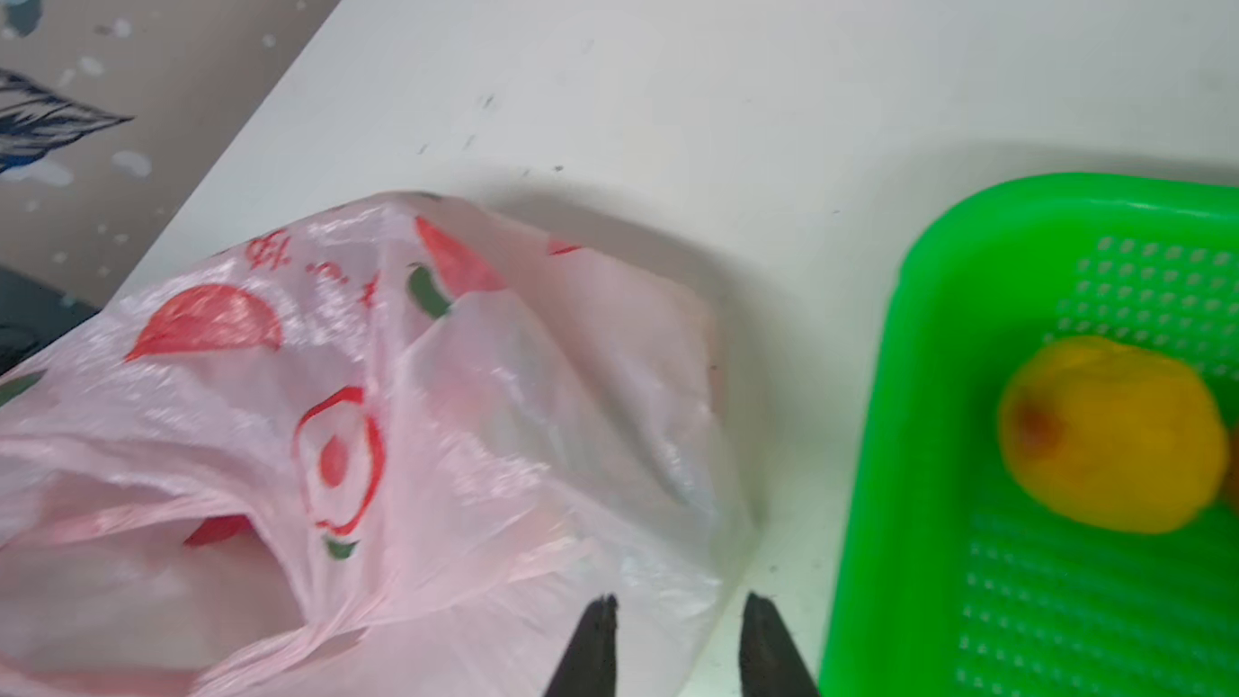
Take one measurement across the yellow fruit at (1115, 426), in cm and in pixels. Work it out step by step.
Real size ≈ 6.3 cm
Edge pixels: (1090, 524), (1136, 348)
Apparent size = sqrt((1136 - 1090)^2 + (524 - 348)^2) = 182 px
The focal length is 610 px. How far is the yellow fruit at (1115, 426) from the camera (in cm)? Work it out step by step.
Depth = focal length * real size / apparent size = 610 * 6.3 / 182 = 21.1 cm
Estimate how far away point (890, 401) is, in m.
0.206
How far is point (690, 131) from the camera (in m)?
0.414
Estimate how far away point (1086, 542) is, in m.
0.255
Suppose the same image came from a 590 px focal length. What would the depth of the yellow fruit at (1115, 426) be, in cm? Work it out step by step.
Depth = focal length * real size / apparent size = 590 * 6.3 / 182 = 20.4 cm
